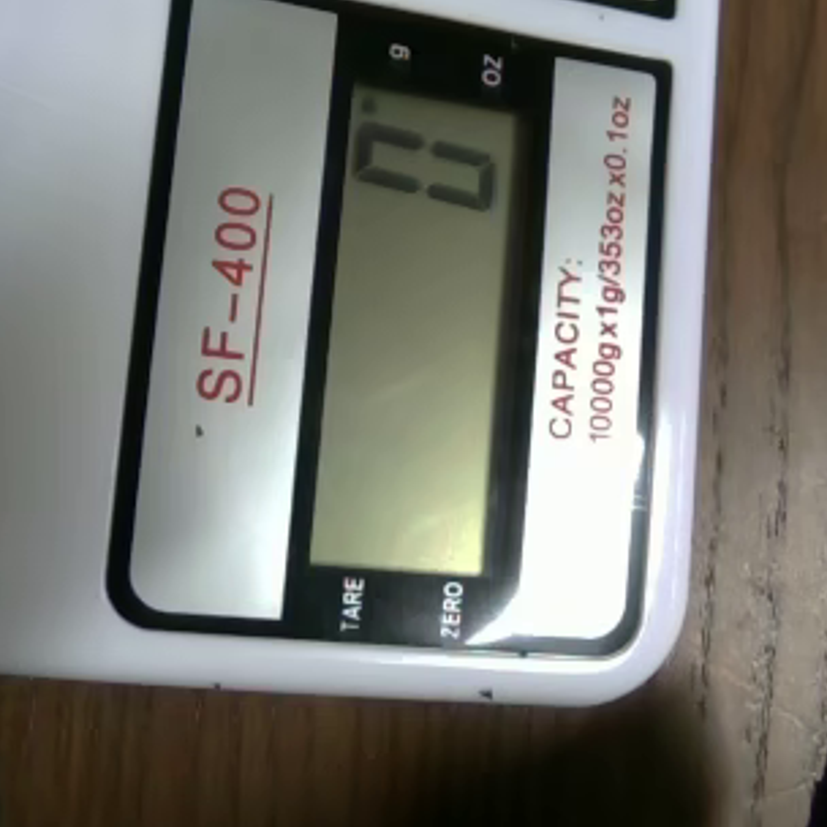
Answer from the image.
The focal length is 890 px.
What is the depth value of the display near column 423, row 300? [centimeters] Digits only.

9.6

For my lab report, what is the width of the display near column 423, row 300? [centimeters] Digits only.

1.9

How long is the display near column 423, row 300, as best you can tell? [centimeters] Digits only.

5.2

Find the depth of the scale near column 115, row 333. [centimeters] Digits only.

8.9

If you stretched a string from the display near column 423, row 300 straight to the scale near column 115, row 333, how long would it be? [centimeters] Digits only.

3.2

